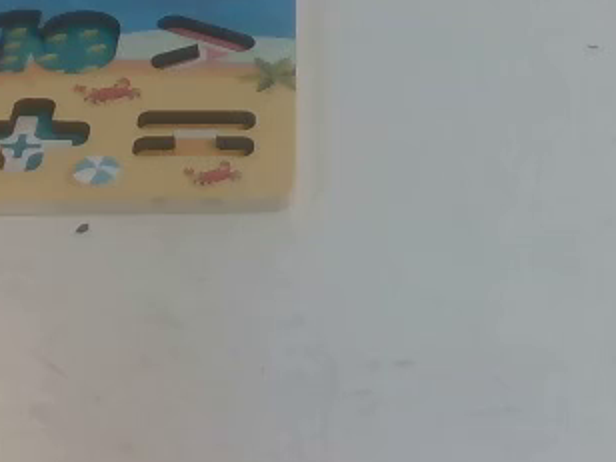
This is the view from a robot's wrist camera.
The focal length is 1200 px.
(1) Can you see whether the spot at column 289, row 455 or the spot at column 243, row 83 is farther from the camera?
Solution: the spot at column 243, row 83
